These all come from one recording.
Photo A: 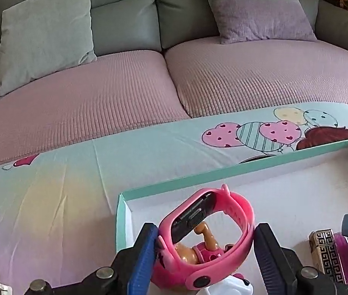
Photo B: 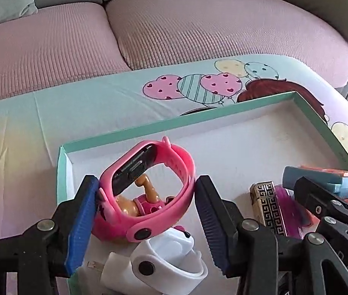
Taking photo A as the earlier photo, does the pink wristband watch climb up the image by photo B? Yes
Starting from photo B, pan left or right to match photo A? Left
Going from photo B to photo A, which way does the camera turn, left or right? Left
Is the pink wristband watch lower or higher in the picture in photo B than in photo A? Higher
